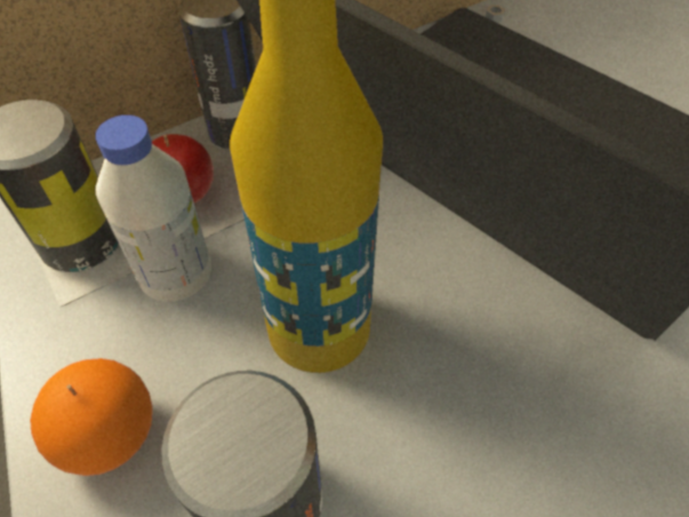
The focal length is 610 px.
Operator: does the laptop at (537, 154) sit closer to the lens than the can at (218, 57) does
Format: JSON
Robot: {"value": true}
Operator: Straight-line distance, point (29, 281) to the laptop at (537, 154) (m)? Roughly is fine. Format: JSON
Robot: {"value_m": 0.39}
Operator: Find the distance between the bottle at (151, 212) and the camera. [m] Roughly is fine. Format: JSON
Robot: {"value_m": 0.38}
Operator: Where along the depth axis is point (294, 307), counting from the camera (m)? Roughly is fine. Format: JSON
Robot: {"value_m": 0.36}
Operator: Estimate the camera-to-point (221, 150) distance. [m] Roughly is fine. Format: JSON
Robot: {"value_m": 0.56}
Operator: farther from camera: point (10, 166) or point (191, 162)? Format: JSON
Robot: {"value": "point (191, 162)"}
